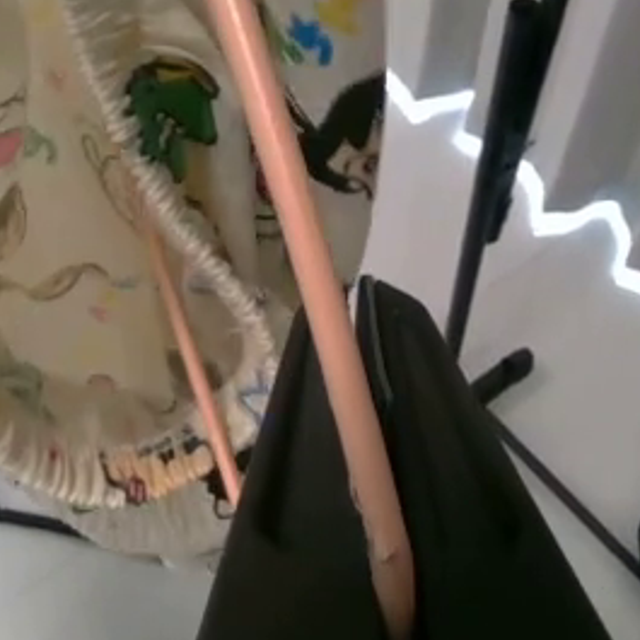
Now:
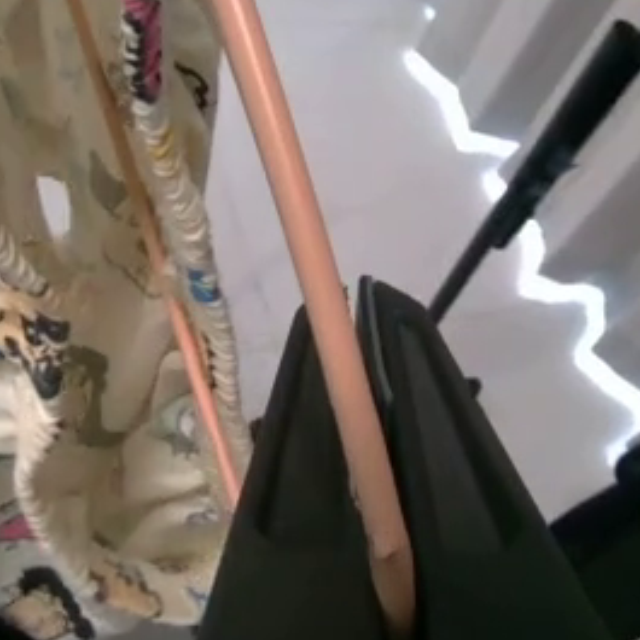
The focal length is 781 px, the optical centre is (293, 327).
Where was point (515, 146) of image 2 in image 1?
[468, 95]
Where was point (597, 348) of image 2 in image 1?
[632, 262]
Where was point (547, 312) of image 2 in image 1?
[572, 243]
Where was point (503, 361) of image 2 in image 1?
[546, 316]
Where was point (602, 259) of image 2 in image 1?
[601, 175]
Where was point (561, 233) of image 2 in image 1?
[552, 164]
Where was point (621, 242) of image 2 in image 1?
[612, 153]
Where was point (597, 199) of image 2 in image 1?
[570, 120]
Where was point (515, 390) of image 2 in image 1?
[570, 340]
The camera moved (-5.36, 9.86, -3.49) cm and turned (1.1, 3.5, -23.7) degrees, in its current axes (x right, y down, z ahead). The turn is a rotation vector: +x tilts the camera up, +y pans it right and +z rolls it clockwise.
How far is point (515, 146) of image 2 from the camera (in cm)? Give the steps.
Match in image 1: (468, 95)
Lens distortion: small
With the camera's turn undone = (468, 95) rotated by (-1.1, -3.5, 23.7) degrees = (493, 192)
Shift in y = 192 - 146 = 46 px
Pixels from centre = 192 - 327 = -135 px
Depth = (focal length * move down - pixels from centre * move ahead) / shift = (781 * 9.86 - (-135) * (-3.49)) / 46 = (7700.66 - 471.15) / 46 = 7229.51 / 46 = 157.2 cm
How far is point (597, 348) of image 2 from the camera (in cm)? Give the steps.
Match in image 1: (632, 262)
Lens distortion: small
With the camera's turn undone = (632, 262) rotated by (-1.1, -3.5, 23.7) degrees = (573, 407)
Shift in y = 407 - 348 = 59 px
Pixels from centre = 407 - 327 = 80 px
Depth = (focal length * move down - pixels from centre * move ahead) / shift = (781 * 9.86 - 80 * (-3.49)) / 59 = (7700.66 - (-279.2)) / 59 = 7979.86 / 59 = 135.3 cm
